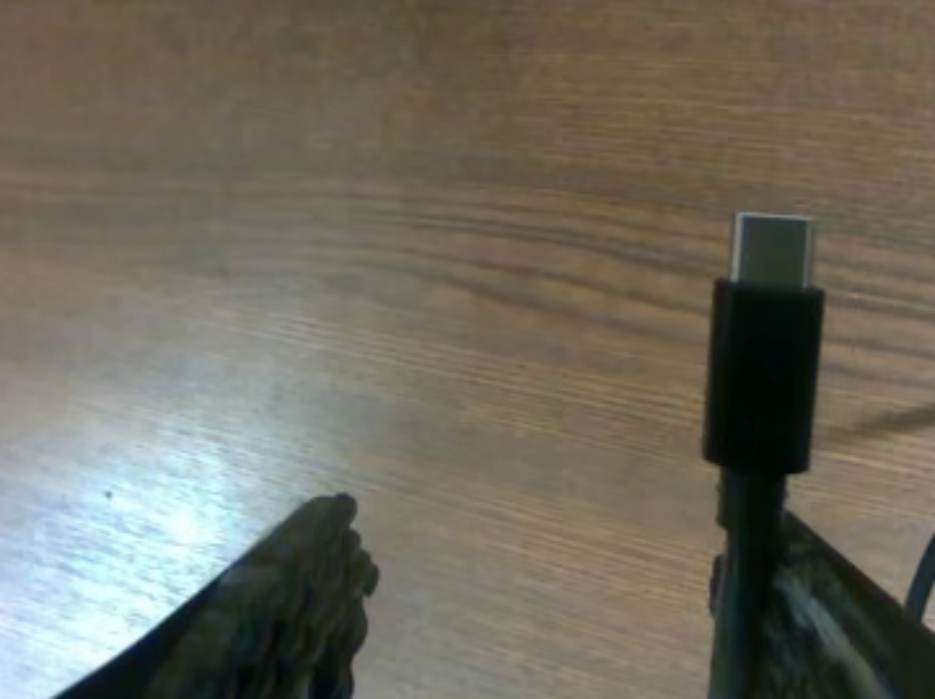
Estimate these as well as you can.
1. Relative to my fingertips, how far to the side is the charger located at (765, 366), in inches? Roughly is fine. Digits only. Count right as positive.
1
